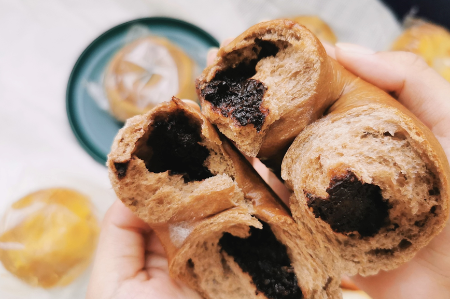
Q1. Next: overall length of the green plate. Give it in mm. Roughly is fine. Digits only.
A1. 142

